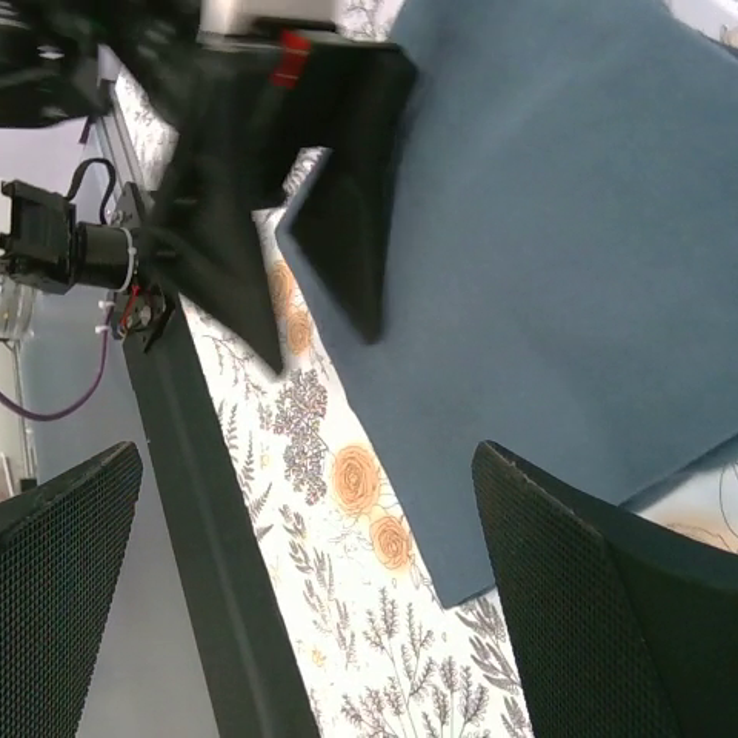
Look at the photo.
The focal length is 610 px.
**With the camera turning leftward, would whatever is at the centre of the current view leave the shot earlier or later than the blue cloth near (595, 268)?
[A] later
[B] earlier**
A

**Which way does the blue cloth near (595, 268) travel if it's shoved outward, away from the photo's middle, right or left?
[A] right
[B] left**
A

